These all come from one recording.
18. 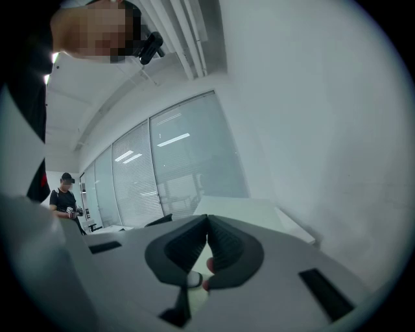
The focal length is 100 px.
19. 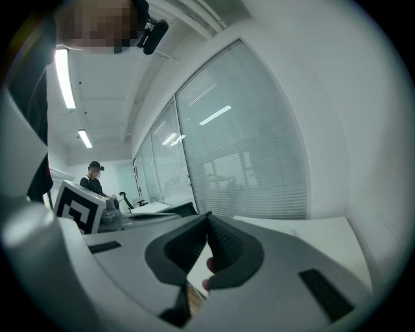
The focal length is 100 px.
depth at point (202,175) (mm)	997
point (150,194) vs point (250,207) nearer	point (250,207)
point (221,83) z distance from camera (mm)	722
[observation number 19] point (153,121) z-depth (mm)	1668
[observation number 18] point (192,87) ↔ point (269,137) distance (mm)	1296
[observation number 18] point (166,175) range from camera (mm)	1161
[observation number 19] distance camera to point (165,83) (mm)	1334
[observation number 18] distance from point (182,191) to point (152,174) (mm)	505
